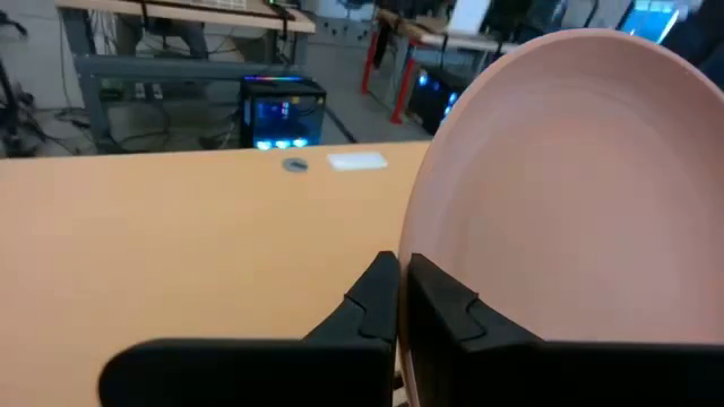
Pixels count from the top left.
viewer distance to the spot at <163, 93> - 223 centimeters
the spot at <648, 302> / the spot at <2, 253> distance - 88 centimeters
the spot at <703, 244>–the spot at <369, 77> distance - 377 centimeters
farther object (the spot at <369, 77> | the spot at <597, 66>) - the spot at <369, 77>
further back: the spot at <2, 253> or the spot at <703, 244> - the spot at <2, 253>
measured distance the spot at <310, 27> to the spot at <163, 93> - 99 centimeters
